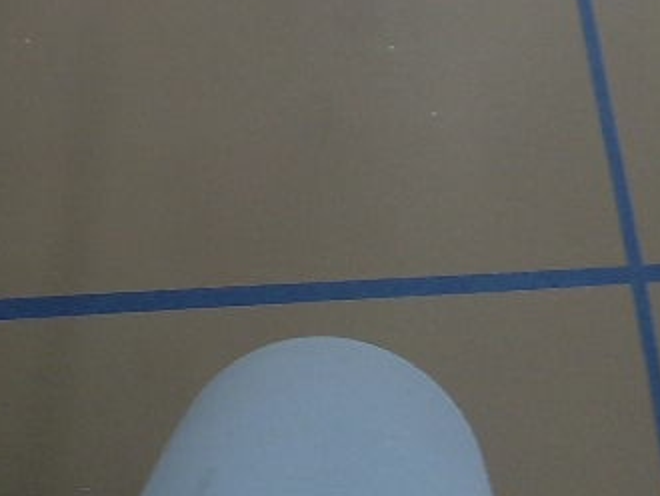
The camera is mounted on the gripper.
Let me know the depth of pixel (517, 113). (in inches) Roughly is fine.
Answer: 21
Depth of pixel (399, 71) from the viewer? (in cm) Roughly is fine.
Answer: 52
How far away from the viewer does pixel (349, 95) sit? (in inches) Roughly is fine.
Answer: 20
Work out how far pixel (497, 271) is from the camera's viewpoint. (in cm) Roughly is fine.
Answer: 53
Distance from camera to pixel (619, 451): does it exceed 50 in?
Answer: No.
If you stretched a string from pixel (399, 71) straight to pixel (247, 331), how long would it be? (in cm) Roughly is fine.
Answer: 17
